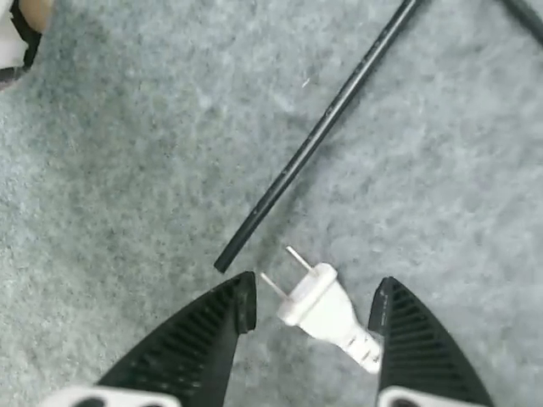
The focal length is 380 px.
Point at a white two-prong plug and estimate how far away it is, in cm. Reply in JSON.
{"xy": [320, 306], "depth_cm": 13.9}
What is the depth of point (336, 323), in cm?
14.1
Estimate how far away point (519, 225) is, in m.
0.126
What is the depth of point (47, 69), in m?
0.157
